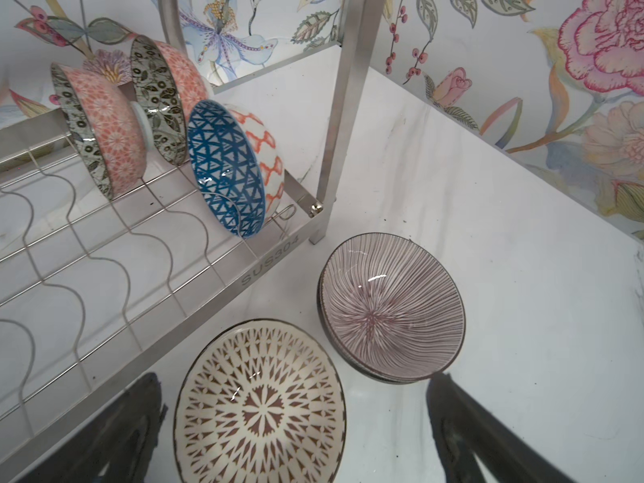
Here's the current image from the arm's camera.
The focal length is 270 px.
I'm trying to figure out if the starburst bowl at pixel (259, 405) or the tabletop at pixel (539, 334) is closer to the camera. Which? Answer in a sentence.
Looking at the starburst bowl at pixel (259, 405) and the tabletop at pixel (539, 334), what sits nearer the lens is the starburst bowl.
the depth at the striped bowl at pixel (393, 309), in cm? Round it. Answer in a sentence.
The striped bowl at pixel (393, 309) is at a depth of 26 centimeters.
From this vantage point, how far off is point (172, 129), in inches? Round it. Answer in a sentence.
From the viewpoint of this photo, point (172, 129) is 13 inches away.
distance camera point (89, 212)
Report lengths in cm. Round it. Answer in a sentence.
Point (89, 212) lies at roughly 25 centimeters from the camera.
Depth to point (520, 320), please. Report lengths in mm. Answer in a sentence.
Point (520, 320) sits 314 millimeters from the camera.
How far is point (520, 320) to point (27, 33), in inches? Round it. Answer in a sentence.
The vector from point (520, 320) to point (27, 33) has a length of 24 inches.
